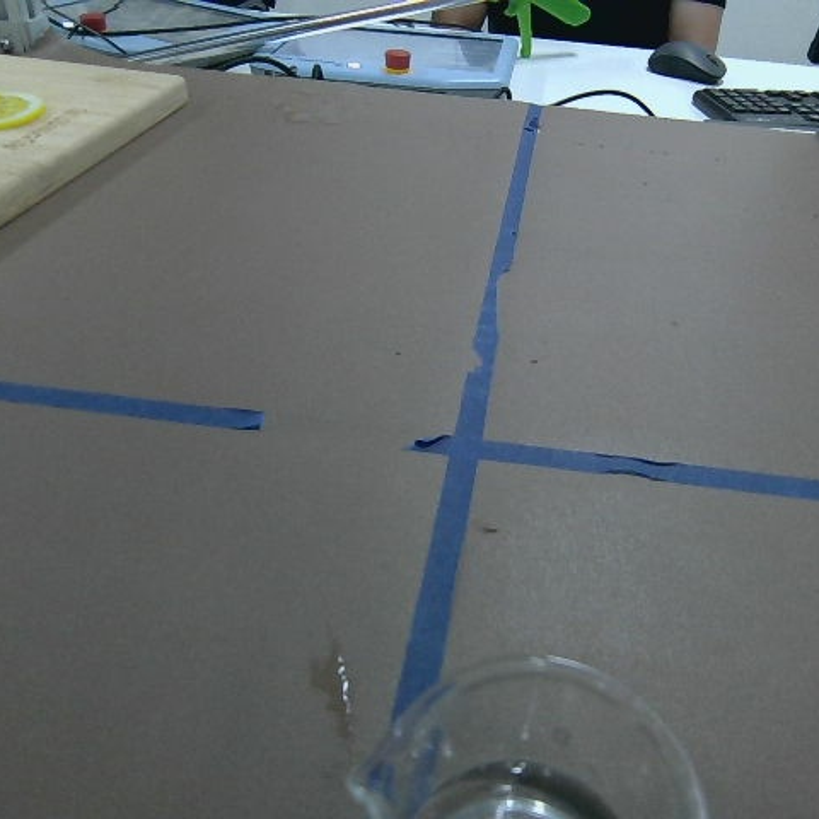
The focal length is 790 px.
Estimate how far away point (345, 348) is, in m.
0.315
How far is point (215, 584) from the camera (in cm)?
21.8
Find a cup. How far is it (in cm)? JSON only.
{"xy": [529, 737], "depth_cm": 18.9}
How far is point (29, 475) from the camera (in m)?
0.246
